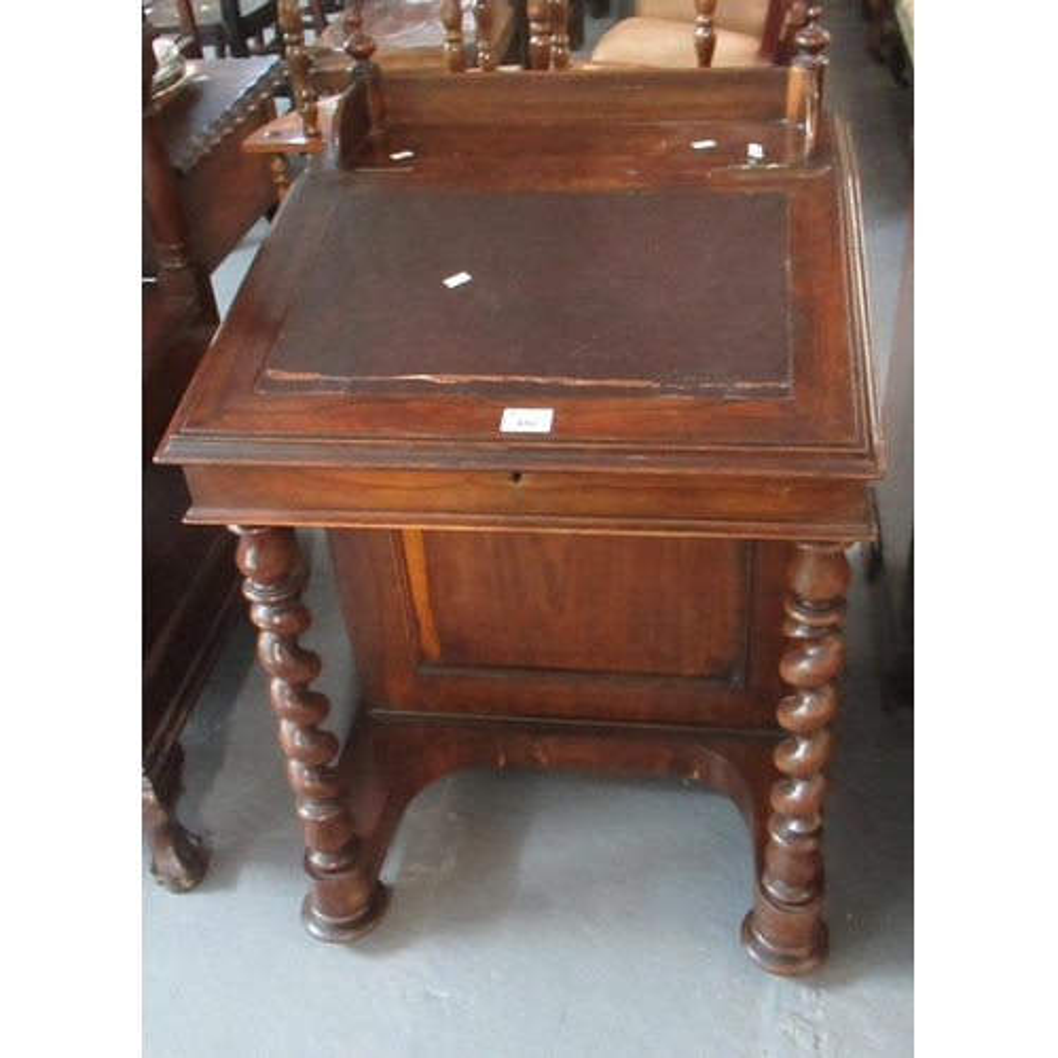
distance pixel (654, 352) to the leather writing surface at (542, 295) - 12 cm.
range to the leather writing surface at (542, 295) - 139 cm.
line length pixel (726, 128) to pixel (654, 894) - 74 cm.
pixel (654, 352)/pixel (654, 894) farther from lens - Pixel (654, 894).
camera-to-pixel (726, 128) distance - 161 cm.
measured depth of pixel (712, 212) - 146 cm.
